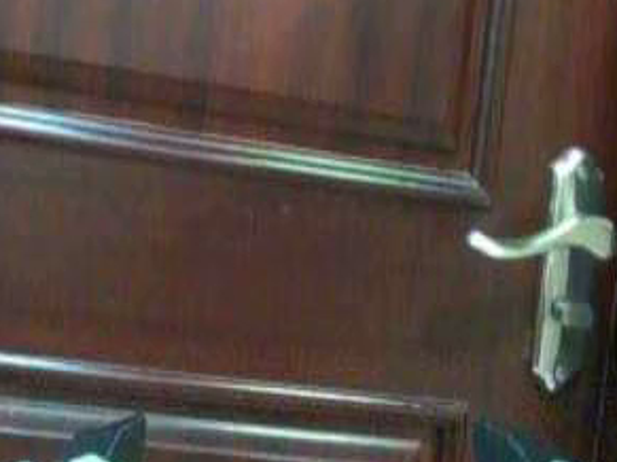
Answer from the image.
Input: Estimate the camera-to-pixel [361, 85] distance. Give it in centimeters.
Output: about 55.0 cm
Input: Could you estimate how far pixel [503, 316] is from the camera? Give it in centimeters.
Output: about 58.8 cm
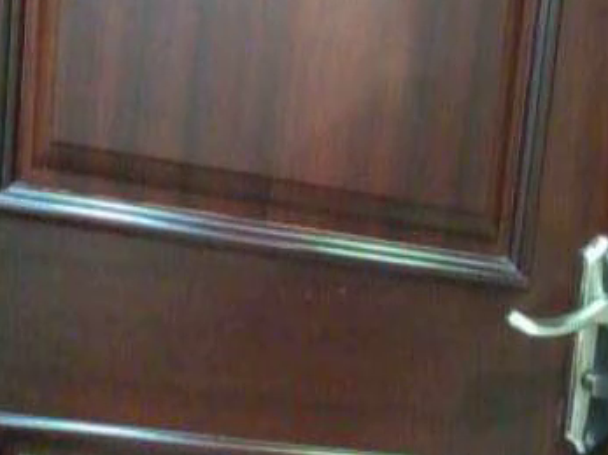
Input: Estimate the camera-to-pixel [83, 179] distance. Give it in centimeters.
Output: about 48.9 cm
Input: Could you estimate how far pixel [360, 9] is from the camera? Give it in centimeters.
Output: about 49.3 cm
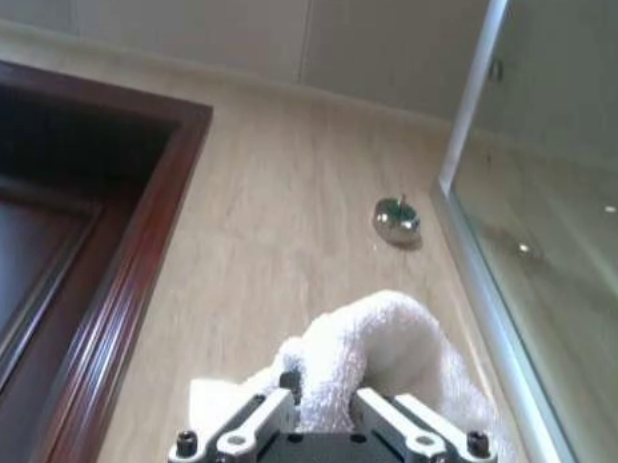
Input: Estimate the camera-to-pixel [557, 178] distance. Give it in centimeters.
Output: about 67.9 cm
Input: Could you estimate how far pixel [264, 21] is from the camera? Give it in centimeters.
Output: about 112.8 cm
